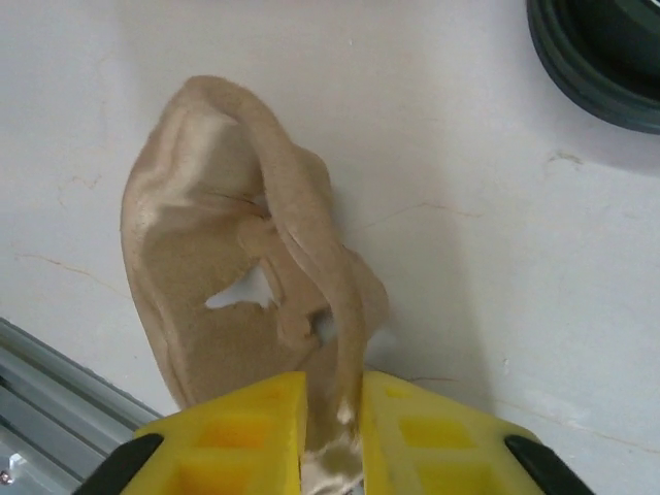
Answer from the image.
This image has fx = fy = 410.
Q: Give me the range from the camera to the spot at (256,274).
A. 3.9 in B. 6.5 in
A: B. 6.5 in
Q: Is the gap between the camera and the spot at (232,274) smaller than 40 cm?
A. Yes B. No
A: A. Yes
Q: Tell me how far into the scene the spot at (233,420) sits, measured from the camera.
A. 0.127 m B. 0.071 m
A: B. 0.071 m
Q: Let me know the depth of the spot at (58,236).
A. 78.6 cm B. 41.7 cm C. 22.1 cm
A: C. 22.1 cm
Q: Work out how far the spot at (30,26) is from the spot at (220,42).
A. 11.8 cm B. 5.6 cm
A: A. 11.8 cm
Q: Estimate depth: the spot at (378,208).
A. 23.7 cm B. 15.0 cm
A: B. 15.0 cm
